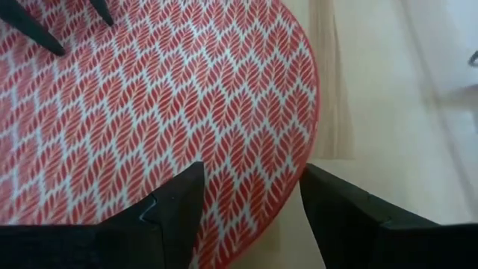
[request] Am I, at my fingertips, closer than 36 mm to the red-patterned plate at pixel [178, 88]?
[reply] No
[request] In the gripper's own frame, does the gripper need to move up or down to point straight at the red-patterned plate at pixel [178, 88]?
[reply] Up
